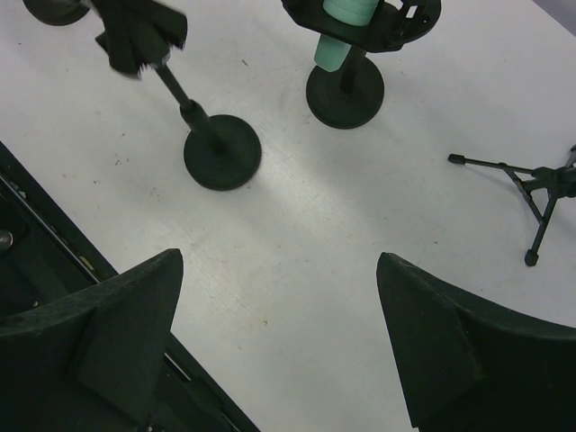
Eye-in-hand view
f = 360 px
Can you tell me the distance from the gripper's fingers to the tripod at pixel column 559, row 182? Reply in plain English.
About 40.4 cm from the tripod at pixel column 559, row 182.
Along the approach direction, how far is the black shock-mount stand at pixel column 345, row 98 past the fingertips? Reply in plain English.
36.1 cm or so.
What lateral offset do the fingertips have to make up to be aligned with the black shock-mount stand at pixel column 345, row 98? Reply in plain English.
Estimate: 8.5 cm right.
